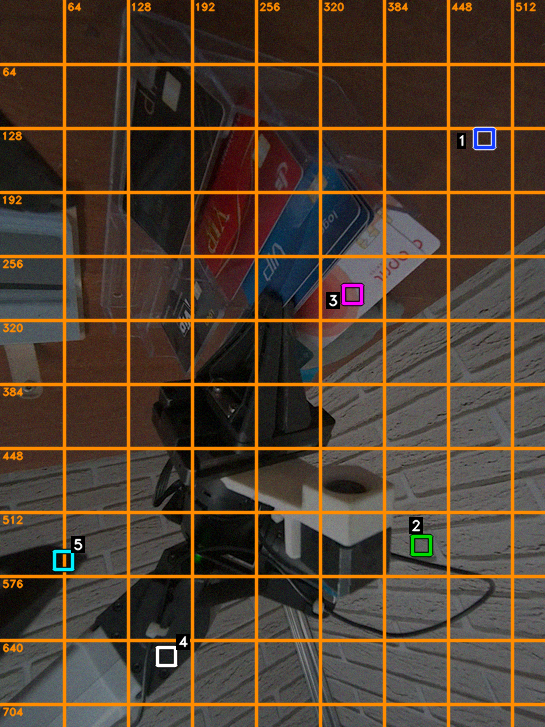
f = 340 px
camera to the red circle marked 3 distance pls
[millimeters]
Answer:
198 millimetres
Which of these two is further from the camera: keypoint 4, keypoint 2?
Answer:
keypoint 2
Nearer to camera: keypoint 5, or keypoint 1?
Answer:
keypoint 5
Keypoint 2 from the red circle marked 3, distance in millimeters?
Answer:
524 millimetres
